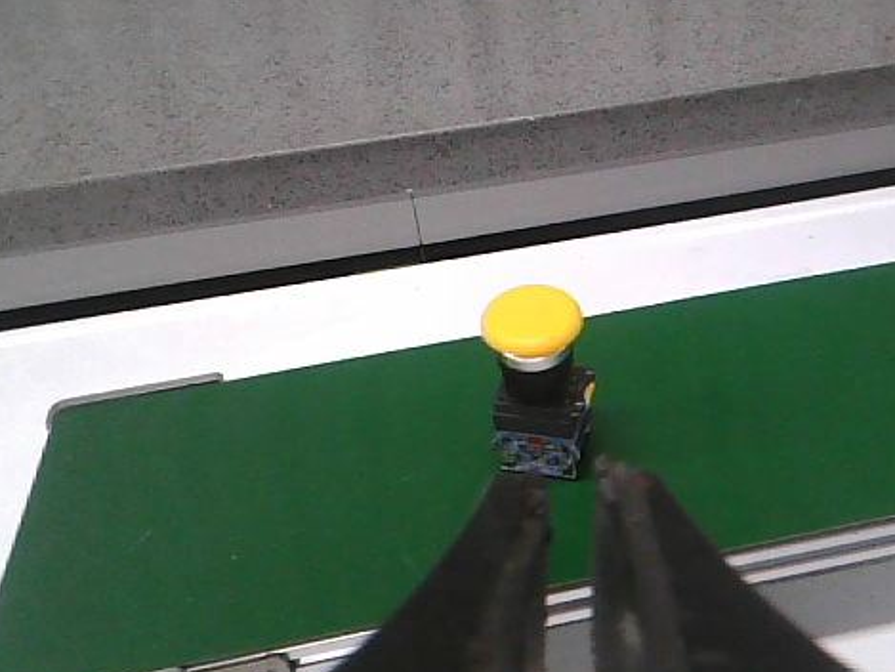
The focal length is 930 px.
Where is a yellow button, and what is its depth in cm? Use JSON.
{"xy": [533, 321], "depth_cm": 33.7}
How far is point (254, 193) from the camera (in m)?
0.56
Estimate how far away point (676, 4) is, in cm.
68.4
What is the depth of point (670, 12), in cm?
67.2
